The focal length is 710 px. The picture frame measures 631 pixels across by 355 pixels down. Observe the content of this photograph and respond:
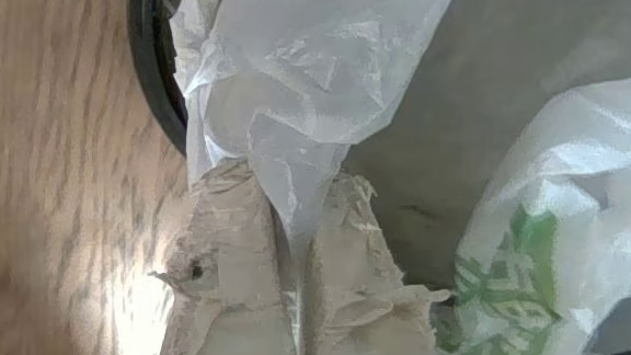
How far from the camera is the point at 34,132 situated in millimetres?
412

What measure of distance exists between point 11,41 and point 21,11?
0.018 metres

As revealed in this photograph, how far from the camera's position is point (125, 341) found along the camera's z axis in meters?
0.476

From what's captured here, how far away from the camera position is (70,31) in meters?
0.395

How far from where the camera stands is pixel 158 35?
0.384 m

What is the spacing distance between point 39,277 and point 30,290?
1.3 cm

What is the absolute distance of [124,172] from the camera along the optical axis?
16.95 inches

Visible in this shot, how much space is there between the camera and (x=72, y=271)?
1.474 ft

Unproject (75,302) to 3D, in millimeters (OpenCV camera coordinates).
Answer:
(-163, 85, 459)

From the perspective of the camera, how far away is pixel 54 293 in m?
0.453

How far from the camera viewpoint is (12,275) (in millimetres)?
444

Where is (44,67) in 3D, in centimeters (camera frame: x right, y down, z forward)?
(-15.8, -6.4, 39.9)

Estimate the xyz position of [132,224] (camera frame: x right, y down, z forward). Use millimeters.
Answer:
(-119, 30, 444)

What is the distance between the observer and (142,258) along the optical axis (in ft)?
1.489
